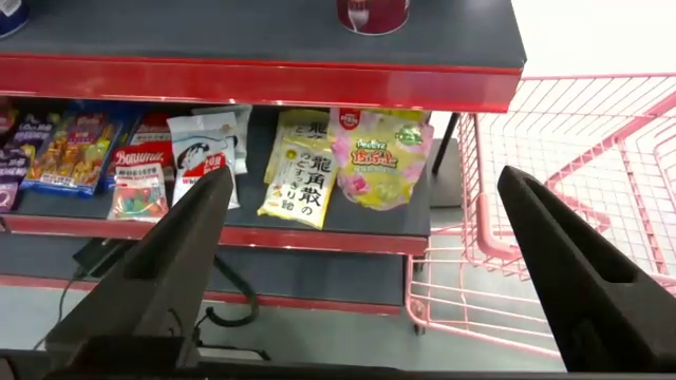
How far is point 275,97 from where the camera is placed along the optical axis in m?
0.319

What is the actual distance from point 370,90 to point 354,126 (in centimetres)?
25.9

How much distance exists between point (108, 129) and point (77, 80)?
50.5 centimetres

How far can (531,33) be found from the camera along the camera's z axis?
1.726 m

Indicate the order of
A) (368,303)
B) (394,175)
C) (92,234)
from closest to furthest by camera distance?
1. (394,175)
2. (92,234)
3. (368,303)

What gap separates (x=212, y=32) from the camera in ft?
1.029

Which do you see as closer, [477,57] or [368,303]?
[477,57]

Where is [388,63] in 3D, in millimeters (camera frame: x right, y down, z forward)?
(45, -108, 293)

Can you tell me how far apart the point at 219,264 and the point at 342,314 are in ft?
1.347

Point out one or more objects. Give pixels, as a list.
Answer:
- pink cart (602,221)

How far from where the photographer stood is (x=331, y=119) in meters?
0.573

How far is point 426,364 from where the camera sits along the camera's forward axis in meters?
1.014

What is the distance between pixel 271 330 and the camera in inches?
41.74

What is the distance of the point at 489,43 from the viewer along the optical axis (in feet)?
0.964

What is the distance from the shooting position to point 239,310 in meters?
1.066

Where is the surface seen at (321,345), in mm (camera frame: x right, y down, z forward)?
(-41, 471, 1042)

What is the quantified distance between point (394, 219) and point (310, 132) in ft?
0.854

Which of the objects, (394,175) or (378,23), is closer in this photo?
(378,23)
